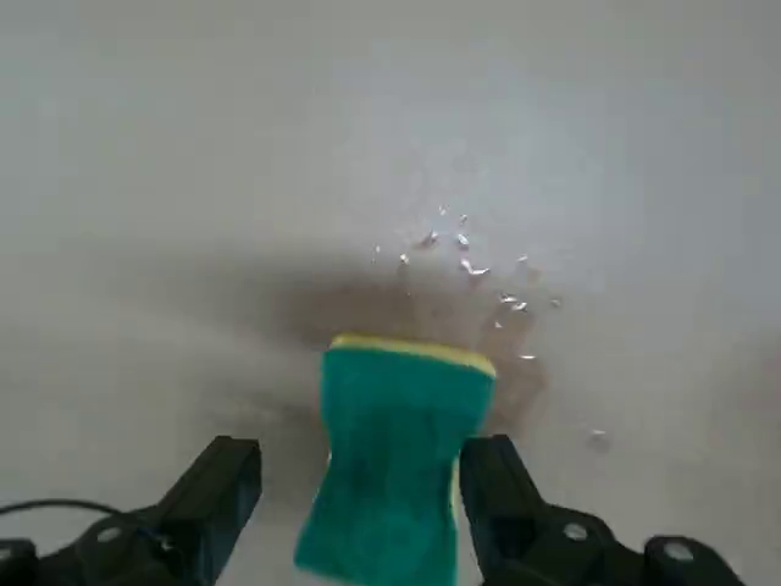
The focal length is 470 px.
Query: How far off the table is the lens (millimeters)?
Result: 213 millimetres
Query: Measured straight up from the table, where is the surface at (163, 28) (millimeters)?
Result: 0 millimetres
